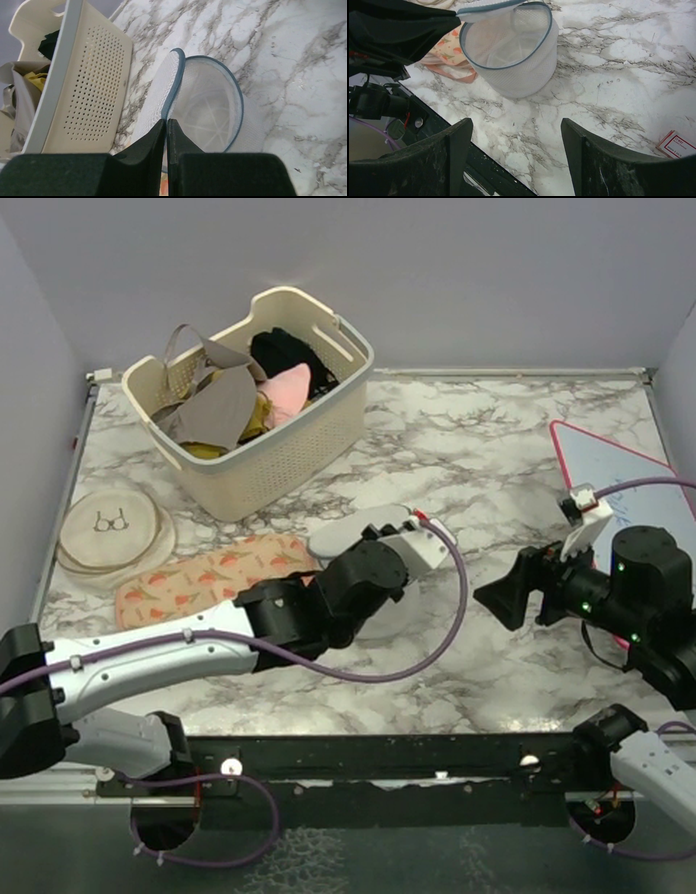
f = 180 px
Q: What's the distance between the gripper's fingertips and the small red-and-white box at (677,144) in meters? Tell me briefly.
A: Looks like 0.278 m.
